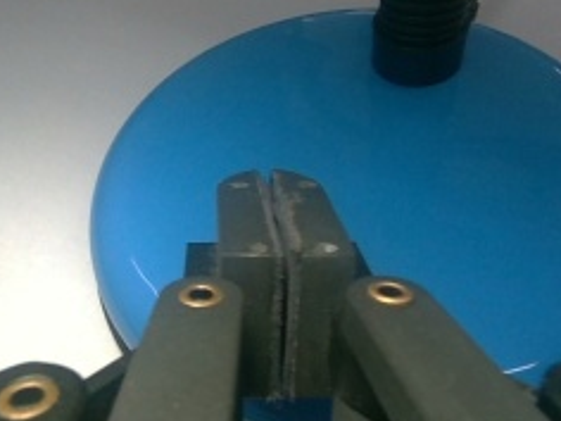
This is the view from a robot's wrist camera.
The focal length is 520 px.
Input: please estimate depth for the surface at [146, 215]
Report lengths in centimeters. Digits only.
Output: 12.5
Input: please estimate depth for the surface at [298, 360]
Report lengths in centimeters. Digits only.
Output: 8.0
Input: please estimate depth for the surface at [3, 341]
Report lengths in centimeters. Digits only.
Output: 13.2
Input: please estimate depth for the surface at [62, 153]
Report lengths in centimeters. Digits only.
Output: 17.3
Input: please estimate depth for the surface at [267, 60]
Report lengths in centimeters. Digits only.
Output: 15.5
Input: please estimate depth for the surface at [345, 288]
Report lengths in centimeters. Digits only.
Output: 7.8
